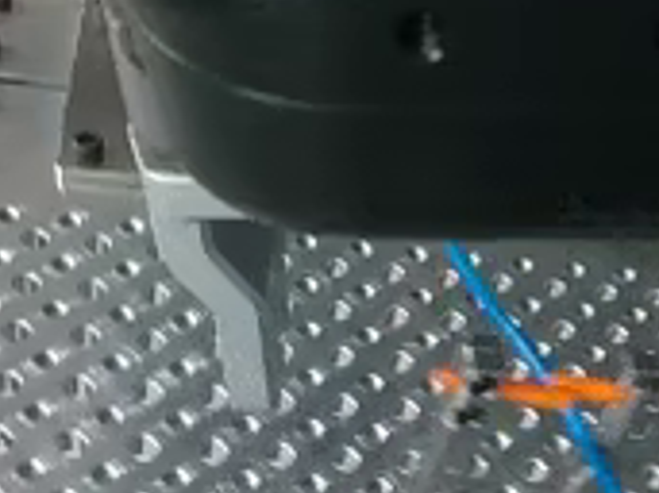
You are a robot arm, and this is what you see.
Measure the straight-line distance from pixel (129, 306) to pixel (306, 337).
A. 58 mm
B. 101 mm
A.
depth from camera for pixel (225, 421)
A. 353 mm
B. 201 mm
A.
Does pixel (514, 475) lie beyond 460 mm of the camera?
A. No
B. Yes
A.
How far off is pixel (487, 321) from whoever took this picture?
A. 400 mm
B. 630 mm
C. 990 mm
A.
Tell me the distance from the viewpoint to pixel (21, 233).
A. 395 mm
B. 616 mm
A.
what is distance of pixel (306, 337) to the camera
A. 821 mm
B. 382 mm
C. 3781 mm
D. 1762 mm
B.
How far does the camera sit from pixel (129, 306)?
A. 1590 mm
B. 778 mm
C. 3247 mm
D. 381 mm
D.
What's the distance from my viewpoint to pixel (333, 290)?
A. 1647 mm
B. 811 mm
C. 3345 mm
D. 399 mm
D.
